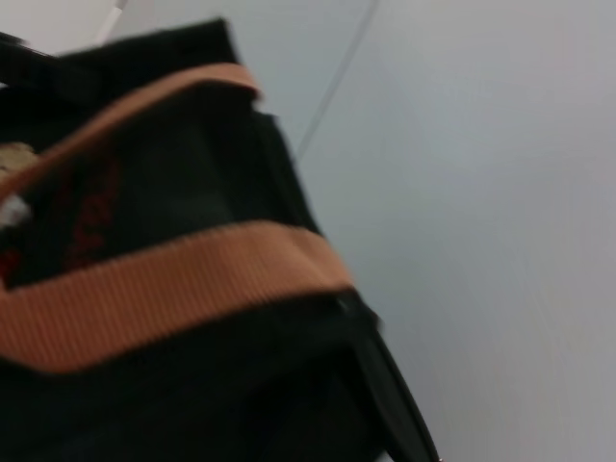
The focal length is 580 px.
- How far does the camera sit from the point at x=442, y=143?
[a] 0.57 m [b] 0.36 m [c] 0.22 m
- [a] 0.57 m
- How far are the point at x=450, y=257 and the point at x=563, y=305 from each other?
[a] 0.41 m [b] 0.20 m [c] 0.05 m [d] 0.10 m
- [d] 0.10 m
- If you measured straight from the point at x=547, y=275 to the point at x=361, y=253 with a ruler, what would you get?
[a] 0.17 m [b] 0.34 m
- [a] 0.17 m
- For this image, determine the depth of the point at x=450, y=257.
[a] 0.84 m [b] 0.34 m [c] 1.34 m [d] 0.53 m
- [d] 0.53 m
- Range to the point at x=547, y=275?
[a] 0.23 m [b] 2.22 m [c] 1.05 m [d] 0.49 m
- [d] 0.49 m
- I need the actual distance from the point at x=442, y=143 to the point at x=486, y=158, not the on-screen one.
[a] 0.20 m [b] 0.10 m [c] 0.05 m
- [c] 0.05 m
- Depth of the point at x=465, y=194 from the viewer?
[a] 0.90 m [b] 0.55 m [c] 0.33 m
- [b] 0.55 m
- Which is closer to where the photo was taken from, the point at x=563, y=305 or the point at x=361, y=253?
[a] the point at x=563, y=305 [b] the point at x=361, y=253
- [a] the point at x=563, y=305
